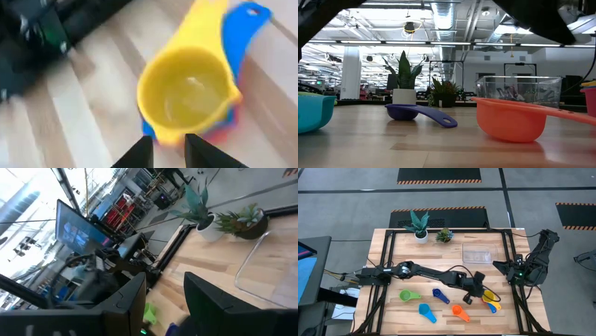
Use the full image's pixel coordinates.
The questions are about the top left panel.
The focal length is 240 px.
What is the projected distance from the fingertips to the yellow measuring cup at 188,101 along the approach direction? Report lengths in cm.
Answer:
Close to 13.1 cm.
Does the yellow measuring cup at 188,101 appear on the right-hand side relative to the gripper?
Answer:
Yes.
